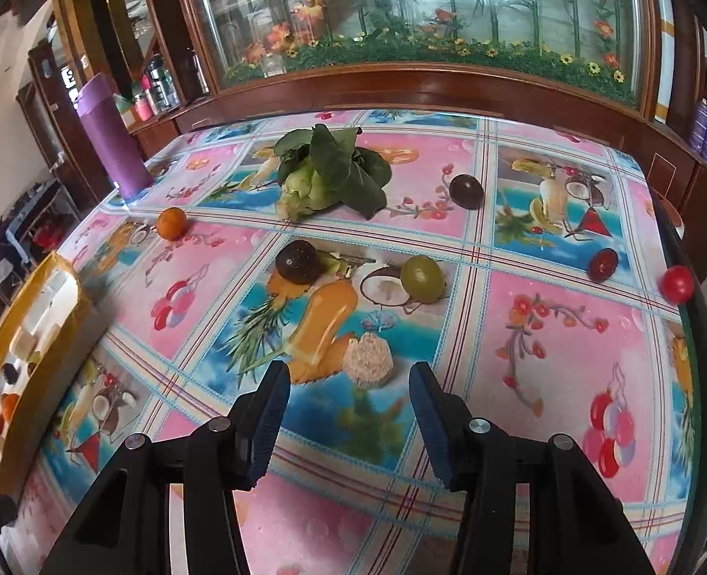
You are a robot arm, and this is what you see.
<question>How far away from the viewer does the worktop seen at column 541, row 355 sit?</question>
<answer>13.1 cm.</answer>
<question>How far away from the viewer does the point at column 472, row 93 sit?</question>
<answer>77.3 cm.</answer>
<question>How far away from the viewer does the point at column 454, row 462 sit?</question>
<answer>6.5 cm.</answer>
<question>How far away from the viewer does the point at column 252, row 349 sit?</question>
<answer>15.9 cm.</answer>
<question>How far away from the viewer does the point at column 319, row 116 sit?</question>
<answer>33.3 cm.</answer>
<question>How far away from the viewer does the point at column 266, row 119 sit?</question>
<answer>37.2 cm.</answer>
